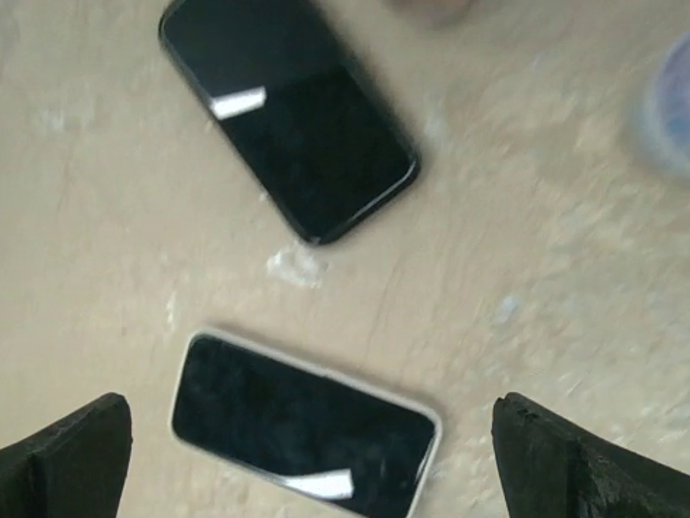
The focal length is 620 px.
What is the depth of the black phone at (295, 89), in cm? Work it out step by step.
Real size ≈ 7.5 cm
Edges: (229, 138), (349, 51)
Size in pixels = sqrt((349 - 229)^2 + (138 - 51)^2) = 148 px
Depth = focal length * real size / size in pixels = 620 * 7.5 / 148 = 31.4 cm
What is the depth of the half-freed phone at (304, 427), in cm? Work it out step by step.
Real size ≈ 14.6 cm
Edges: (180, 381), (425, 472)
Size in pixels = sqrt((425 - 180)^2 + (472 - 381)^2) = 261 px
Depth = focal length * real size / size in pixels = 620 * 14.6 / 261 = 34.7 cm
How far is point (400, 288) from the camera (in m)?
0.321
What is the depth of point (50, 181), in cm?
36.8
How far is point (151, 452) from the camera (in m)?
0.382
